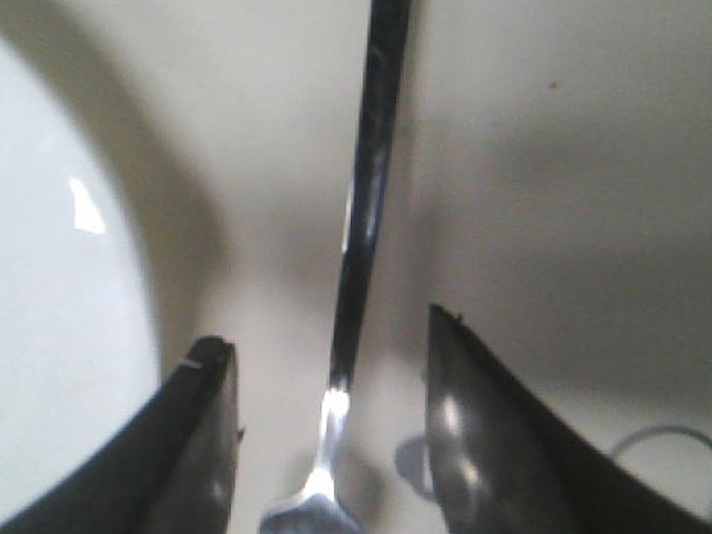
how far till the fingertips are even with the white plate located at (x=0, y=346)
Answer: Approx. 5.3 centimeters
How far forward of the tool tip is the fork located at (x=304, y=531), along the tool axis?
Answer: Approx. 2.5 centimeters
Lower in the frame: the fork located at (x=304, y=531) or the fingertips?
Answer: The fork located at (x=304, y=531)
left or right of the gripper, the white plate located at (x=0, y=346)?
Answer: Left
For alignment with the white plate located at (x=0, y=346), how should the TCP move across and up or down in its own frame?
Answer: Left: 7.8 centimeters; down: 2.7 centimeters
